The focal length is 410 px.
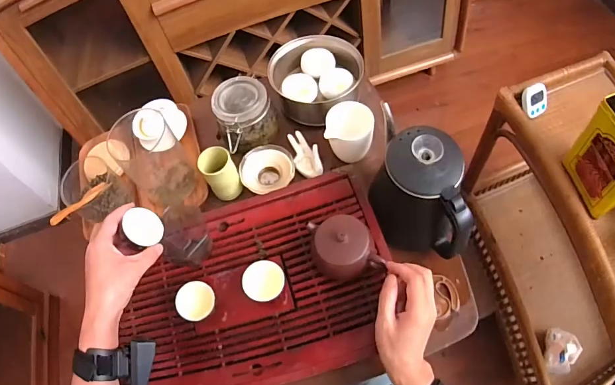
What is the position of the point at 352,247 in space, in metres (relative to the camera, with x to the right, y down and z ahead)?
(0.057, 0.067, 0.498)

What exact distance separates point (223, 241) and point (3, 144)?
36.63 inches

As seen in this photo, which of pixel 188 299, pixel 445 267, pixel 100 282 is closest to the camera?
pixel 100 282

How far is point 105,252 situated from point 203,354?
205mm

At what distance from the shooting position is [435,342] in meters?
0.542

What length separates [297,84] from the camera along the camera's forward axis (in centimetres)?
70.3

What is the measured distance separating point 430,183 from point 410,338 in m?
0.186

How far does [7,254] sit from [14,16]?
3.401ft

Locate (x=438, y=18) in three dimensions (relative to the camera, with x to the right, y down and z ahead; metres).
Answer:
(0.641, -0.788, 1.716)

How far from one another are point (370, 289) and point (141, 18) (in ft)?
2.824

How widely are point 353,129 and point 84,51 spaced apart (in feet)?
3.180

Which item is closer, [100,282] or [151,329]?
[100,282]

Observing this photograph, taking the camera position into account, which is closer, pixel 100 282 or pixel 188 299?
pixel 100 282

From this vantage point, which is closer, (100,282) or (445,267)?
(100,282)

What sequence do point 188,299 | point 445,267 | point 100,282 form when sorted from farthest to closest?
point 445,267 > point 188,299 > point 100,282

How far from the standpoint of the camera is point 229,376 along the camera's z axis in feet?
1.639

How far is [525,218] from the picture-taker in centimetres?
110.0

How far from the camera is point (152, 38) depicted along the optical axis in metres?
0.983

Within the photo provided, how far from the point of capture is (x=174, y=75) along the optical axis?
3.650 feet

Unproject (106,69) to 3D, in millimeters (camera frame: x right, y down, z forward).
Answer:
(-595, -374, 1080)

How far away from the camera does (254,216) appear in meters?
0.600

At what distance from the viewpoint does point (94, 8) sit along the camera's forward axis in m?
1.080

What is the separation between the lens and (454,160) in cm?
50.0
